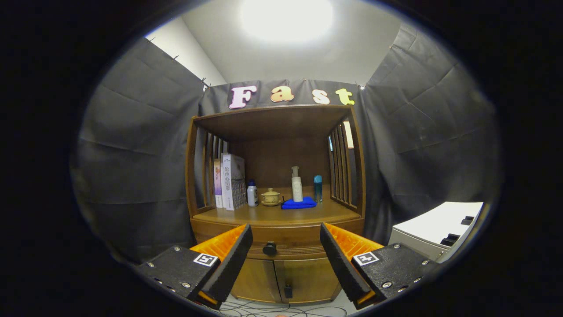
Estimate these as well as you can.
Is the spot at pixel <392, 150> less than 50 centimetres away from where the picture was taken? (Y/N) N
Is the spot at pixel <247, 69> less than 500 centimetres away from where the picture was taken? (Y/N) Y
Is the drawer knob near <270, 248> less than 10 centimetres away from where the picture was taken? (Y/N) N
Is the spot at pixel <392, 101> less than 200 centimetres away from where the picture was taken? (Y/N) Y
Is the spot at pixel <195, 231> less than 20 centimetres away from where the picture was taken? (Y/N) N
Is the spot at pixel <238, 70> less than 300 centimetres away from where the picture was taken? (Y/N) Y
